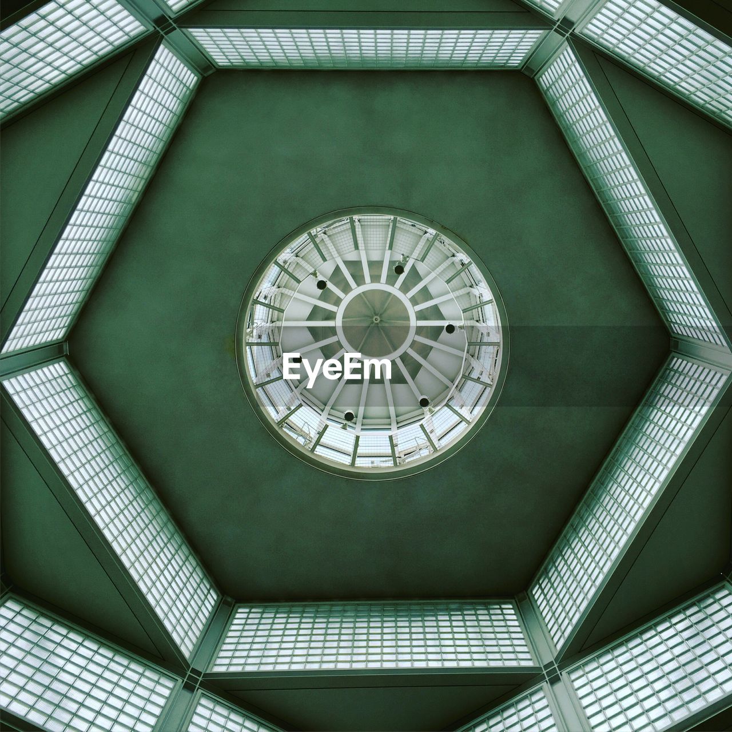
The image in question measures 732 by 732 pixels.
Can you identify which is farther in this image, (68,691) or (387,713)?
(387,713)

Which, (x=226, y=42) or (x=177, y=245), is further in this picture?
(x=177, y=245)

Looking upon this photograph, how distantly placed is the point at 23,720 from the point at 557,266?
1517cm

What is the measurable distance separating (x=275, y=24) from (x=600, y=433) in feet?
41.8

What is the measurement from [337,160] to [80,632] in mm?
12591

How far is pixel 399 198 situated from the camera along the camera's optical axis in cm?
1533

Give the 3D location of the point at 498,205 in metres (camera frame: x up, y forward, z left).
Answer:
(4.10, 15.16, -3.38)

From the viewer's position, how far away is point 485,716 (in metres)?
14.0

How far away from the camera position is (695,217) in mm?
11609

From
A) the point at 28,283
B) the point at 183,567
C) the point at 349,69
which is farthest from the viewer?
the point at 183,567

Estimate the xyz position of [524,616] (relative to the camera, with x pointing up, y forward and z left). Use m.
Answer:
(-6.87, 16.36, -4.34)

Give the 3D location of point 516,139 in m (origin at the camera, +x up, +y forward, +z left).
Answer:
(5.50, 14.46, -3.64)

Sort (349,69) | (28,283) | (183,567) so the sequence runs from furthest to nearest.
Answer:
1. (183,567)
2. (349,69)
3. (28,283)

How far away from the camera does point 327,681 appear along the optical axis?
14.1 metres

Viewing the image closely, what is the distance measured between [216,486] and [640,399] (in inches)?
470

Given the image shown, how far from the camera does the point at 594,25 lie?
450 inches

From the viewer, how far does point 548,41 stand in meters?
12.3

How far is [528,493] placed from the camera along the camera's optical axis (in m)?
17.0

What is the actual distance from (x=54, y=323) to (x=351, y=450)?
9145mm

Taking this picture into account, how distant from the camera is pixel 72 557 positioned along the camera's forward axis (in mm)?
13391

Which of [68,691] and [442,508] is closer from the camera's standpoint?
[68,691]

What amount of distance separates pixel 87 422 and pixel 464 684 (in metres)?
11.2

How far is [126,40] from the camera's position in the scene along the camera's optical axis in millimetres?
11430
